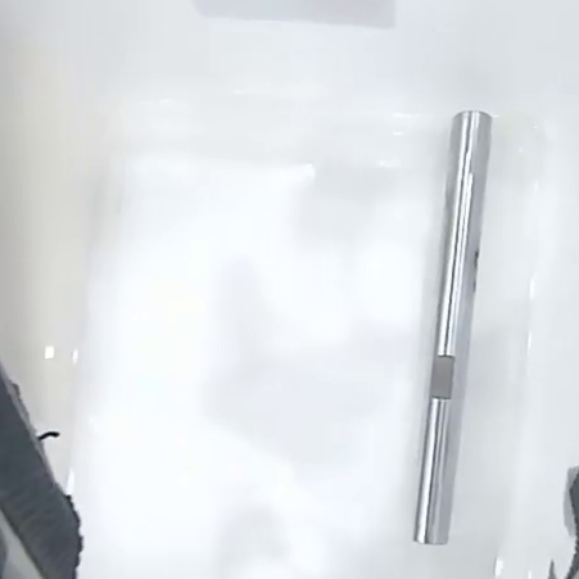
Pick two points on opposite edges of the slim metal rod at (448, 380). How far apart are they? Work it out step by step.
True size ~ 15.8 cm
Endpoints: (433, 543), (473, 111)
Size in pixels = sqrt((473 - 433)**2 + (543 - 111)**2) = 434 px
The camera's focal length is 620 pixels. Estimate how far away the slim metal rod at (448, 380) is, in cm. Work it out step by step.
Depth = focal length * true size / size in pixels = 620 * 15.8 / 434 = 22.6 cm
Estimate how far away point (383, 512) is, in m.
0.228
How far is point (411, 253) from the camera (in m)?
0.226
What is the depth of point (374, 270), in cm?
22.8
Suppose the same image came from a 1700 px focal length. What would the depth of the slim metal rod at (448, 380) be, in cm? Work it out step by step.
Depth = focal length * true size / size in pixels = 1700 * 15.8 / 434 = 61.9 cm
